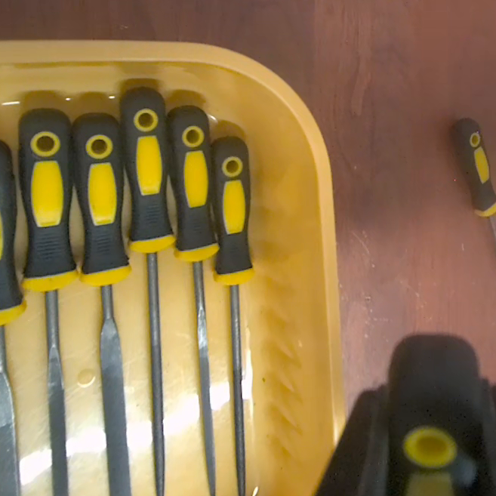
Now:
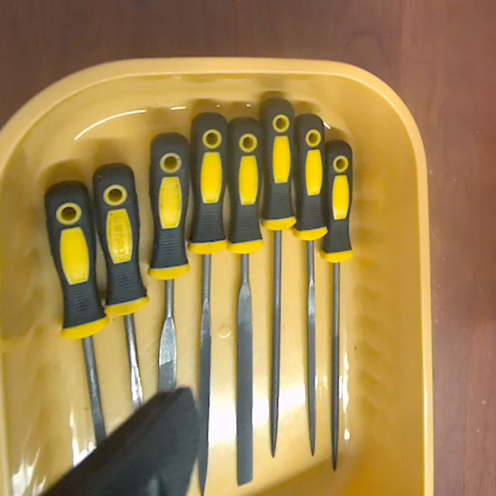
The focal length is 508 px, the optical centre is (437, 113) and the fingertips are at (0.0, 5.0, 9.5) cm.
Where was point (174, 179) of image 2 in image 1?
out of view
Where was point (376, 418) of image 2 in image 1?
[287, 458]
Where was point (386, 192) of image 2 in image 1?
[290, 198]
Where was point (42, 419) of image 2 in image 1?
out of view
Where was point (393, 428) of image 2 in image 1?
[304, 469]
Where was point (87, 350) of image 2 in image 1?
out of view
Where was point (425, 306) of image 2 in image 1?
[333, 329]
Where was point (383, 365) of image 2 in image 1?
[292, 399]
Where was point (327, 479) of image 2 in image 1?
out of view
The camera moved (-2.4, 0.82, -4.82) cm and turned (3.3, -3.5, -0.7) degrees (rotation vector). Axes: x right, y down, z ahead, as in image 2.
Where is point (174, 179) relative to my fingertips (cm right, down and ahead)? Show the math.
Match in image 1: out of view, so can't triangulate
Depth ~ 22.7 cm
Right of the camera ~ -11.8 cm
Down from the camera ~ 2.7 cm
From the fingertips = (right, down, depth) - fingertips = (-11.8, 2.7, 22.7) - (0.0, 5.0, 9.5) = (-11.8, -2.3, 13.2) cm
Between the fingers? no
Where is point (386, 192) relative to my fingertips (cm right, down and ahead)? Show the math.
Match in image 1: (290, 198)
Lens distortion: small
With the camera's turn undone = (290, 198) rotated by (-3.3, 3.5, 0.7) degrees = (320, 225)
Parallax in x = 320 - 386 = -66 px
Pixels from centre = 320 - 437 = -117 px
Depth = (focal length * move right - pixels from centre * move ahead) / parallax = (508 * (-2.4) - (-117) * (-4.82)) / (-66) = (-1219.2 - 563.94) / (-66) = -1783.14 / (-66) = 27.0 cm
Right of the camera ~ -2.7 cm
Down from the camera ~ 3.9 cm
From the fingertips = (right, down, depth) - fingertips = (-2.7, 3.9, 27.0) - (0.0, 5.0, 9.5) = (-2.7, -1.1, 17.5) cm
Between the fingers? no
